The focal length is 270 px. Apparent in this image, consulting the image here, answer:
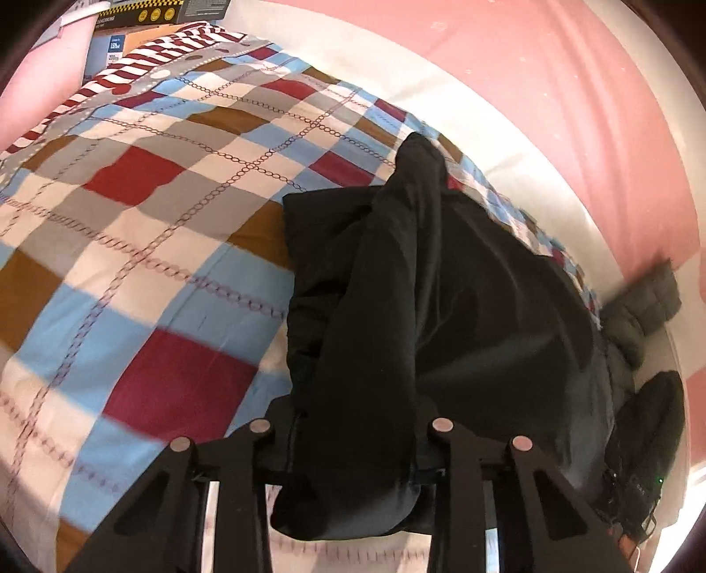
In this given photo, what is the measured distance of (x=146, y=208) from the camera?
0.524 feet

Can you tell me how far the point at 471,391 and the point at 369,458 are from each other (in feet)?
0.395

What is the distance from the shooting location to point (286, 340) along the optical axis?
0.583 ft

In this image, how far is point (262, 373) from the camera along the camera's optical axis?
0.159 meters

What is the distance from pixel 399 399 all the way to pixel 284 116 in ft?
1.183

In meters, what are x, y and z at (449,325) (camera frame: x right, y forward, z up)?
(0.067, 0.177, -0.014)

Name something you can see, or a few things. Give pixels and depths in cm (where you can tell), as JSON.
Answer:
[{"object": "pink-and-white wall", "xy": [530, 66]}, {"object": "black garment", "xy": [441, 287]}, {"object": "checked bedspread", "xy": [155, 212], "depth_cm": 16.3}]

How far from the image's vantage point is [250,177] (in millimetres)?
227

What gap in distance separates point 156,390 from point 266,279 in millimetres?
108

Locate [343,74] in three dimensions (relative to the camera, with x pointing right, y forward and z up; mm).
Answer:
(-14, 440, 504)

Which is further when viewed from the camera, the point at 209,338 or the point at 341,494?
the point at 209,338

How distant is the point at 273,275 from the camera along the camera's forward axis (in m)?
0.196

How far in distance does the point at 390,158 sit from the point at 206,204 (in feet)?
0.920

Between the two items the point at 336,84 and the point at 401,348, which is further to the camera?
the point at 336,84

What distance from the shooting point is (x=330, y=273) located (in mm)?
158

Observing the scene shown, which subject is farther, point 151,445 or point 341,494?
point 151,445

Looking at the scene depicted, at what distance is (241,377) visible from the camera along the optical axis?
0.495 feet

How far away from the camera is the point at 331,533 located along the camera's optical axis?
67 mm
